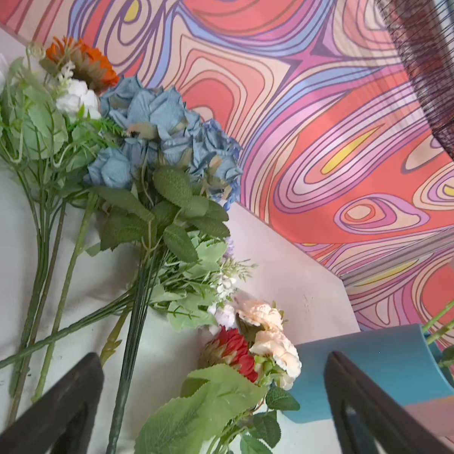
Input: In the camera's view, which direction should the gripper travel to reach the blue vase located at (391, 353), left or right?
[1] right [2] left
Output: 1
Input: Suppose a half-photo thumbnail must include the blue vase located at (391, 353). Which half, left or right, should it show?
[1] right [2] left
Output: 1
